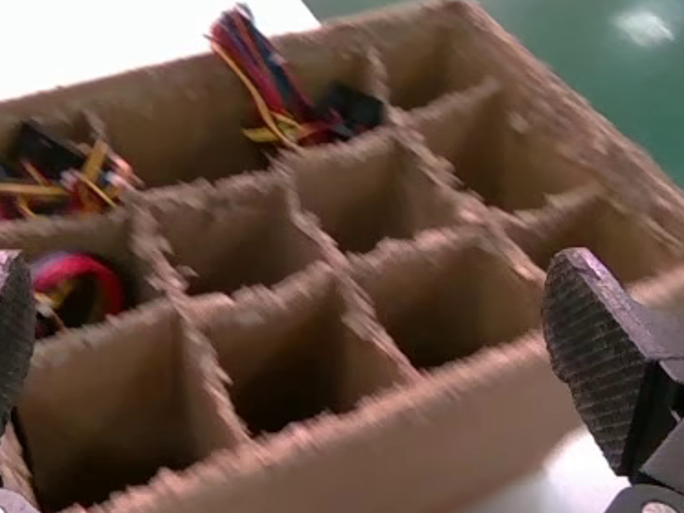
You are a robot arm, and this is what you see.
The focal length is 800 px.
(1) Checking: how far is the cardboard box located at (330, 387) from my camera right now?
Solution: About 47.5 centimeters from the camera.
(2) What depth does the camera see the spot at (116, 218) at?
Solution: Roughly 42.8 centimeters from the viewpoint.
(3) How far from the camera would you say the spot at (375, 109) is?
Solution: About 52.2 centimeters.
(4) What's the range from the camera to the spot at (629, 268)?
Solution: Somewhere near 50.1 centimeters.
